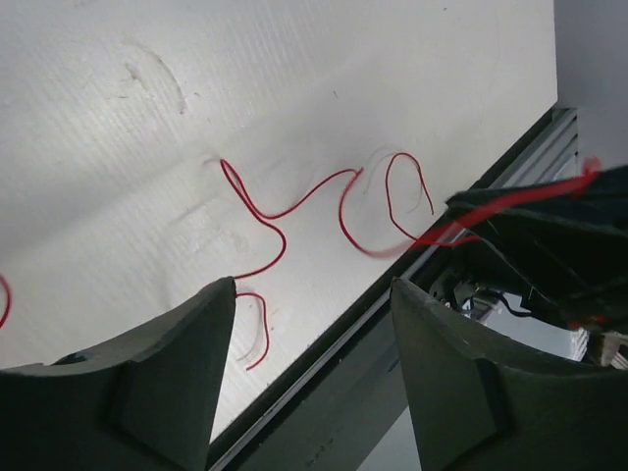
lens-to-point at (422,423) distance - 107 millimeters
sensor-to-point at (516,212) distance - 193 millimeters
depth to the point at (354,187) - 319 millimeters
lens-to-point at (380,417) distance - 401 millimeters
